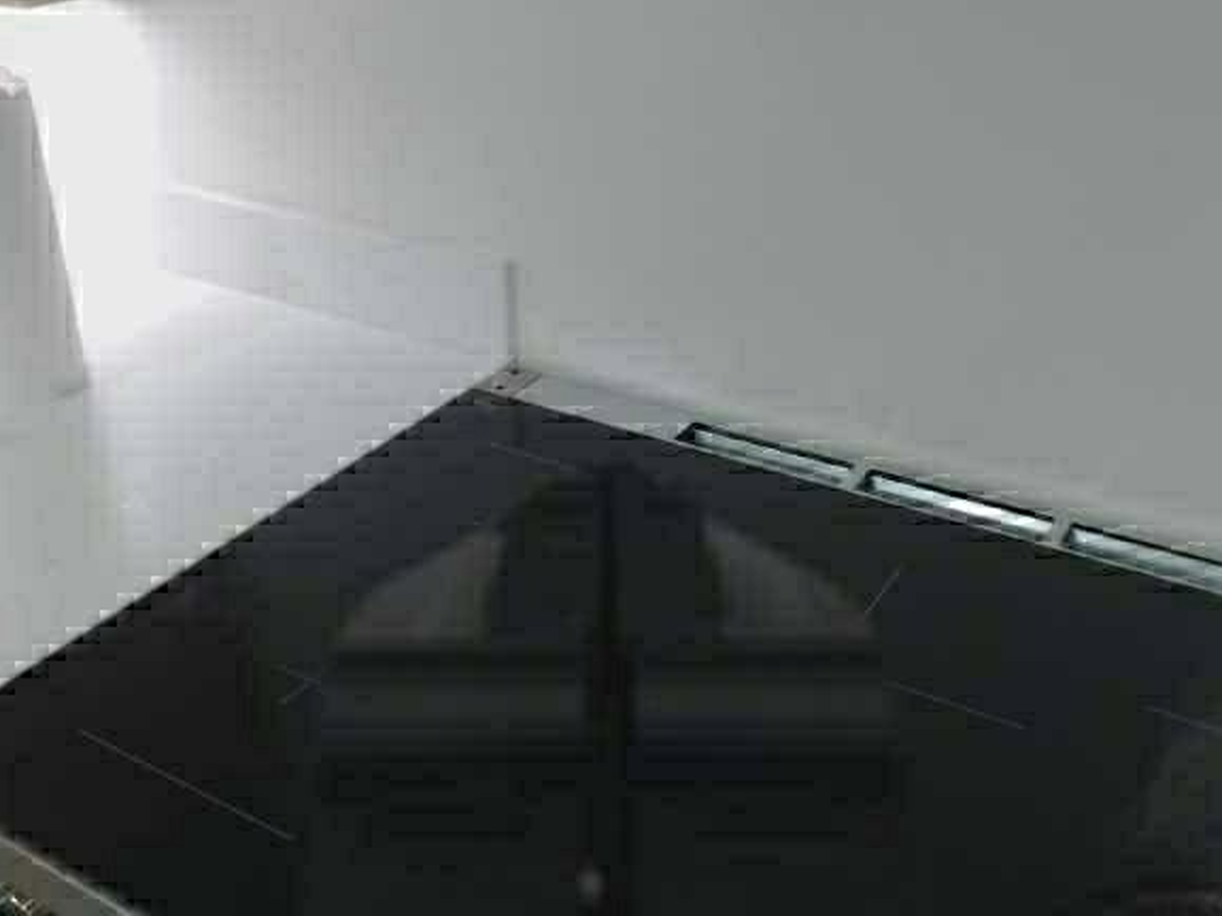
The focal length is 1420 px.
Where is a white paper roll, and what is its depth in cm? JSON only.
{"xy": [1, 247], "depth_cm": 96.4}
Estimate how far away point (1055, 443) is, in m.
0.90
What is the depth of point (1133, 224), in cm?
81.3
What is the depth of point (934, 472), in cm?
95.5
